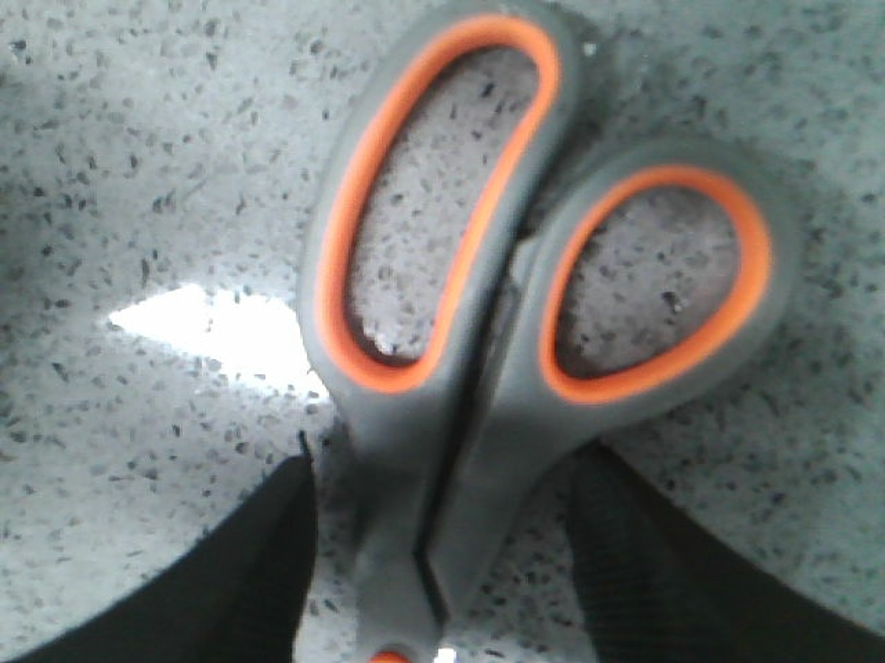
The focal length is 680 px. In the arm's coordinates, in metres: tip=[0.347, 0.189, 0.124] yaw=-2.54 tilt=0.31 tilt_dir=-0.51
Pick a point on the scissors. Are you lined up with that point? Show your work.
Scissors: at (437, 514)
Spot straight below the gripper: (452, 497)
Gap right in the picture ≈ -0.003 m
Gap up in the picture ≈ -0.003 m
Picture right, in the arm's axes = (cos(yaw), sin(yaw)) = (cos(-2.54), sin(-2.54)) = (-0.824, -0.566)
Picture up, in the arm's axes = (-sin(yaw), cos(yaw)) = (0.566, -0.824)
Move = gap right * picture right + gap up * picture up = -0.003 * (-0.824, -0.566) + (-0.003) * (0.566, -0.824) = (0.001, 0.004) m
New position = tip + move = (0.347, 0.189) + (0.001, 0.004) = (0.348, 0.193) m
Distance to move = sqrt(0.001^2 + 0.004^2) = 0.004 m
Lined up (within 0.02 m)? 0.004 < 0.02, so yes
